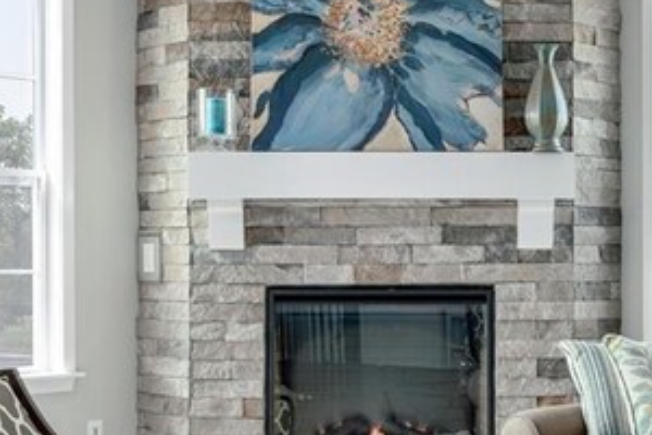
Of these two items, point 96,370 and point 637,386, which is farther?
point 96,370

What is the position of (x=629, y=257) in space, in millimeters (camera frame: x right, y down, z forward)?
(1290, 171, 5407)

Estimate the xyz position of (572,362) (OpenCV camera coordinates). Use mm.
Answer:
(866, 508, 4471)

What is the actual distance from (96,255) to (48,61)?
821 millimetres

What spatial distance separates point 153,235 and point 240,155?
1.91 feet

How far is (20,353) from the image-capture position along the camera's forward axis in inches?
208

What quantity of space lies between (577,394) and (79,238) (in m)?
2.12

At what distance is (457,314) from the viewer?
5269 millimetres

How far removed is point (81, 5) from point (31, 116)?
505 millimetres

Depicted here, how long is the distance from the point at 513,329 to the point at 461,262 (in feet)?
1.13

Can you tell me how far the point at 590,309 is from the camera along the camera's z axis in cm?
526

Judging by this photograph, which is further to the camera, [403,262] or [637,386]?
[403,262]

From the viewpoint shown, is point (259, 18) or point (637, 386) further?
point (259, 18)

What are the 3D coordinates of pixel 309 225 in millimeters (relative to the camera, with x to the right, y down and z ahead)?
(-65, 31, 5251)

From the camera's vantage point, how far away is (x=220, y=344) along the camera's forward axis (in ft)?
17.3

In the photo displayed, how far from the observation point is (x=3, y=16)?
5282mm

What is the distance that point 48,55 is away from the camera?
5.37m

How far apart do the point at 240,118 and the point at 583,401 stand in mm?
1833

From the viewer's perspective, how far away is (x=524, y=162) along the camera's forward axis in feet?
16.8

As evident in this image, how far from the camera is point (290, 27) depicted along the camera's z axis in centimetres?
524

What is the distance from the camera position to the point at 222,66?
209 inches
